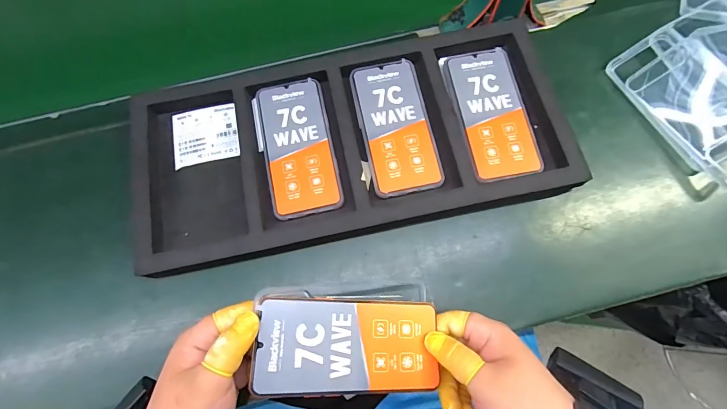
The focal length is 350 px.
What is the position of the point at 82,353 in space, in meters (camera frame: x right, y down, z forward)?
(-0.290, 0.154, 0.362)

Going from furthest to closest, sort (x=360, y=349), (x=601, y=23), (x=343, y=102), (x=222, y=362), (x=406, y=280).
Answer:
(x=601, y=23)
(x=343, y=102)
(x=406, y=280)
(x=360, y=349)
(x=222, y=362)

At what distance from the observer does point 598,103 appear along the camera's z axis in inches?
16.94

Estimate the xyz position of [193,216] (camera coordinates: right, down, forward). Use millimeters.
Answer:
(-191, 14, 395)

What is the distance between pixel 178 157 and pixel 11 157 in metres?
0.213

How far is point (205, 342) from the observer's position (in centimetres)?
27.9

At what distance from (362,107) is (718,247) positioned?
41.9cm

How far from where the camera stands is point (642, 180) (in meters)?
0.404

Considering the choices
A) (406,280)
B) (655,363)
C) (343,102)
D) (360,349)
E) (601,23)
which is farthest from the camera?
(655,363)

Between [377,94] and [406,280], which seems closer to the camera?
[406,280]

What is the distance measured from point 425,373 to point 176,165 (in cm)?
35.4

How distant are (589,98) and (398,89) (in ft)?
0.781

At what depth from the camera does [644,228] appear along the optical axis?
38.9 cm

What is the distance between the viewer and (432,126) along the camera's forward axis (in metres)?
0.405

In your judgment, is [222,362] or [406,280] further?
[406,280]

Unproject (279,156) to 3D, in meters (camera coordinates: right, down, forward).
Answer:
(-0.097, -0.056, 0.404)

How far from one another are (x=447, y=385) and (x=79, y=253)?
0.418m

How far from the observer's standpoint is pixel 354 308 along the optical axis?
0.311 m

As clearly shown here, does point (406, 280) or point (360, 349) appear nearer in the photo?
point (360, 349)

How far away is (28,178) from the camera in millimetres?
417

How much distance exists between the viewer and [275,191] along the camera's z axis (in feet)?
1.283

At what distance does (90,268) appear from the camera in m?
0.388

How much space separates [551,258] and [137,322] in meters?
0.449
